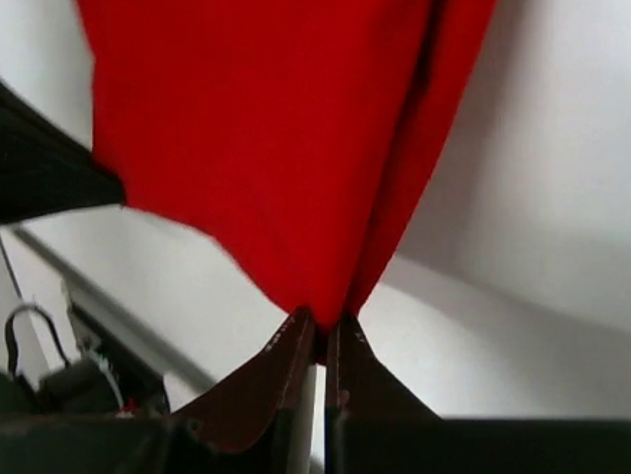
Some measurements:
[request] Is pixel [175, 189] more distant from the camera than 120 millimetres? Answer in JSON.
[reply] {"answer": true}
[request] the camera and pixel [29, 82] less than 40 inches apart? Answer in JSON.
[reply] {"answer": true}
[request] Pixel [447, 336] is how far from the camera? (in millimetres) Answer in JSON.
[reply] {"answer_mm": 203}
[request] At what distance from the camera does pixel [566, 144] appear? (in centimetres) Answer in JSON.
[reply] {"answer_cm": 14.5}
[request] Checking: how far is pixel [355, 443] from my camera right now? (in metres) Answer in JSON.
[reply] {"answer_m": 0.038}
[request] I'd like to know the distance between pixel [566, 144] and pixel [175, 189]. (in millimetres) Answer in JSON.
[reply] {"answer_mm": 183}
